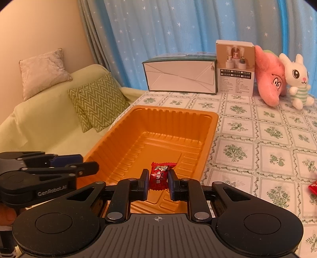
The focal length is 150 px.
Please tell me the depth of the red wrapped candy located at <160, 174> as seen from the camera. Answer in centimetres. 13.6 centimetres
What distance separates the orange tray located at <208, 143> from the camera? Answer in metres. 0.235 metres
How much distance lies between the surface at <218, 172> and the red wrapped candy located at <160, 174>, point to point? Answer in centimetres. 17.0 centimetres
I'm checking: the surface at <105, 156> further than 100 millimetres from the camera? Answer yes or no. yes
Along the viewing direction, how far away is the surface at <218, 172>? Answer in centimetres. 25.9 centimetres
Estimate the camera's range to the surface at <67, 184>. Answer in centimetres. 12.4 centimetres
